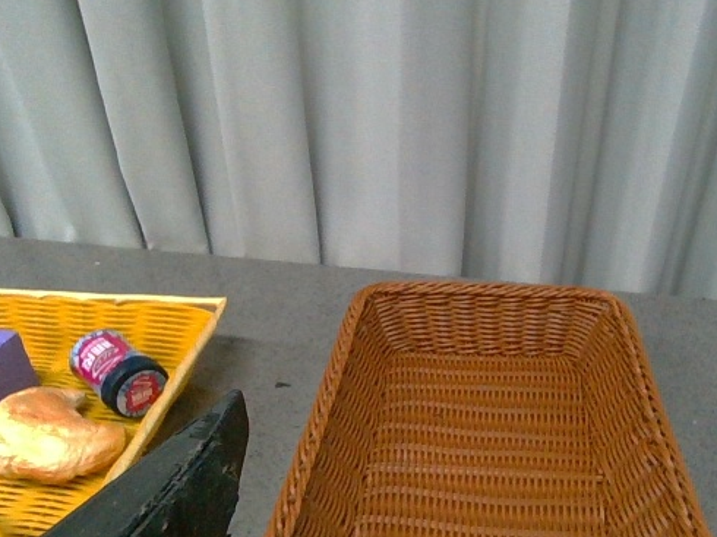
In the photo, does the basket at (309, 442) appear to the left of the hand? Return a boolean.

True

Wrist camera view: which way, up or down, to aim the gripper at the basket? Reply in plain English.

Down, in the image.

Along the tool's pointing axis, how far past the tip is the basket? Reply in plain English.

194 millimetres.

